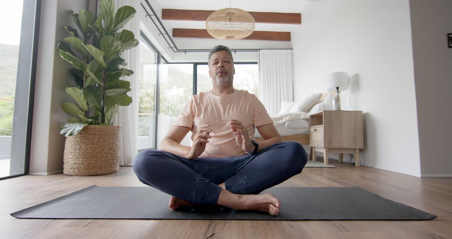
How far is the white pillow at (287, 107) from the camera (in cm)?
476.2
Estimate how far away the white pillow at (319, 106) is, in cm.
363.1
